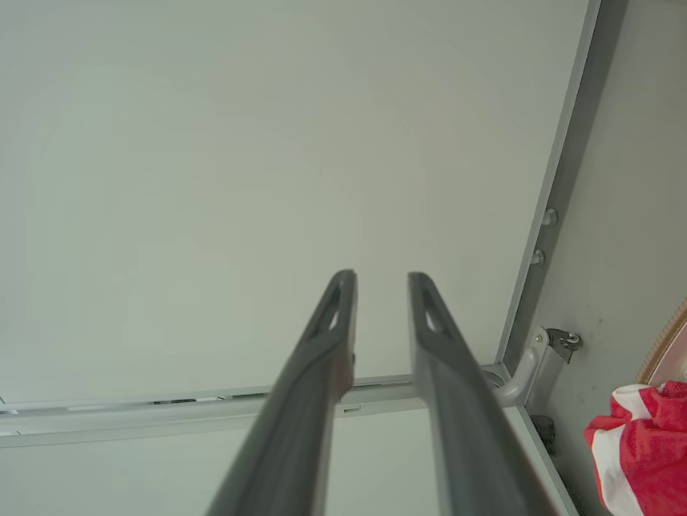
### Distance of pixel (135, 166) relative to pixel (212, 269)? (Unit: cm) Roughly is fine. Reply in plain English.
The 3D distance between pixel (212, 269) and pixel (135, 166) comes to 22 centimeters.

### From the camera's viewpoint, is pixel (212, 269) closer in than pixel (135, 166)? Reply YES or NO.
NO

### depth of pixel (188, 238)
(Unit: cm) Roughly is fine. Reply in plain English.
The camera is separated from pixel (188, 238) by 71 centimeters.

